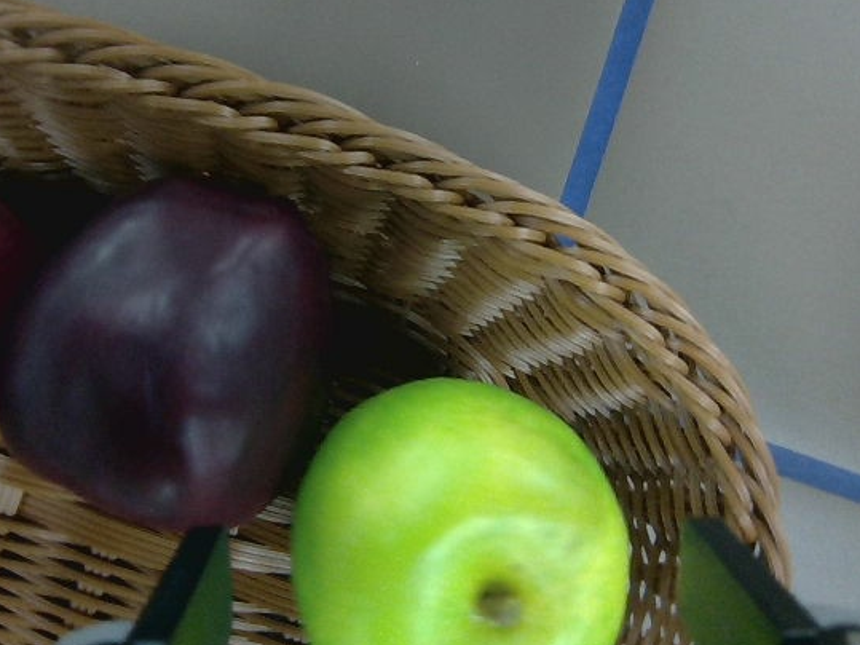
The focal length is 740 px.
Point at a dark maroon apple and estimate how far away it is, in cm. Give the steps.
Pixel: (157, 387)
Edge pixels: (126, 517), (204, 181)
Span in pixels = √((204 - 126)² + (517 - 181)²) = 345 px
Real span ≈ 8.0 cm
Distance = focal length · real span / span in pixels = 740 · 8.0 / 345 = 17.2 cm
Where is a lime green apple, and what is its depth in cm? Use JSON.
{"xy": [461, 526], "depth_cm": 16.4}
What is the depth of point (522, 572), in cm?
16.6
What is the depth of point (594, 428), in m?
0.227
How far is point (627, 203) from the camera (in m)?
0.260
